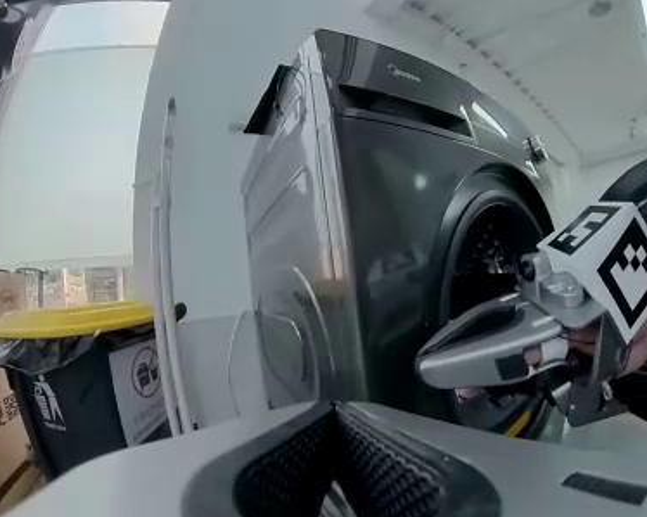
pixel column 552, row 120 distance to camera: 292.5 centimetres
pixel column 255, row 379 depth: 64.1 centimetres
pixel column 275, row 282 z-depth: 42.4 centimetres
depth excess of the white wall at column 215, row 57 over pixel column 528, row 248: 52.5 centimetres
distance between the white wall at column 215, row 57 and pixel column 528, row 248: 130.3 centimetres
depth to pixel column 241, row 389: 62.3 centimetres
